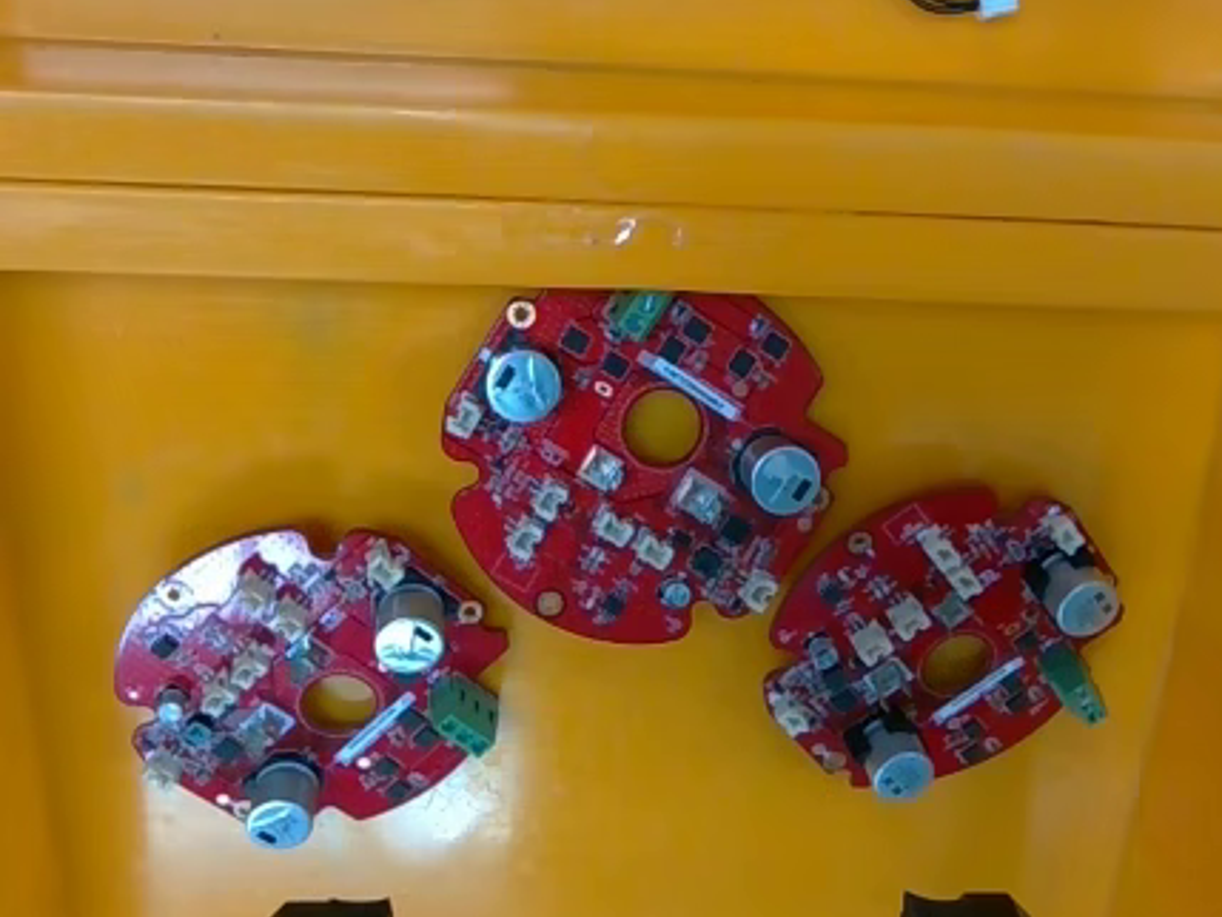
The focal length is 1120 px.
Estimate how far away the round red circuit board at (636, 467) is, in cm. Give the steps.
True span ~ 8.6 cm
Edges: (479, 467), (836, 467)
Apparent span = 836 - 479 = 357 px
Depth = focal length * true span / apparent span = 1120 * 8.6 / 357 = 27.0 cm
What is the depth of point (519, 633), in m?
0.287
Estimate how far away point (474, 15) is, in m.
0.240
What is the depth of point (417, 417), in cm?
26.6
